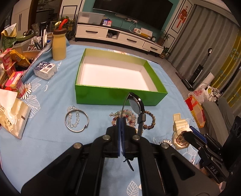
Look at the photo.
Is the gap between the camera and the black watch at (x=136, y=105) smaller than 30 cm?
yes
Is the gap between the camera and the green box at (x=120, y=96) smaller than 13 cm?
no
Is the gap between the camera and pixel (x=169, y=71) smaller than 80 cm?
no
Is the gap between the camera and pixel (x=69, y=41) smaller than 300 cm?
yes
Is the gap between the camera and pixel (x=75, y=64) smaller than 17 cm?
no
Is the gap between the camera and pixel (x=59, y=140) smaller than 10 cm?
no
